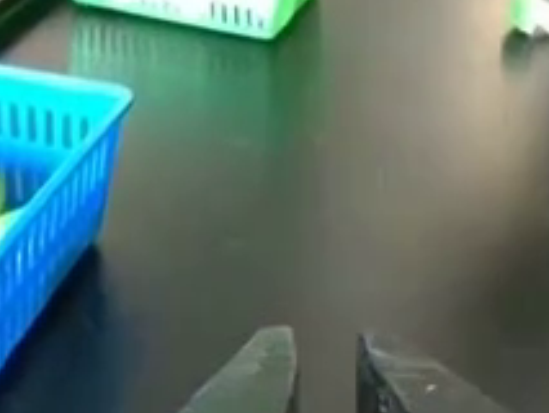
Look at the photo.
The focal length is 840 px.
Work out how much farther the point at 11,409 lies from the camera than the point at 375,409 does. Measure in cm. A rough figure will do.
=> 15 centimeters.
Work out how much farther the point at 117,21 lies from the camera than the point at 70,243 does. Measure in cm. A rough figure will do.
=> 19 centimeters.
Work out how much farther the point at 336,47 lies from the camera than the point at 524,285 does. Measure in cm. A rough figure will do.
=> 15 centimeters.
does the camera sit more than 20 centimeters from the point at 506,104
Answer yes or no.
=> Yes.
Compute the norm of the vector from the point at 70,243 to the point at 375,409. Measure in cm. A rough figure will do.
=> 20 centimeters.
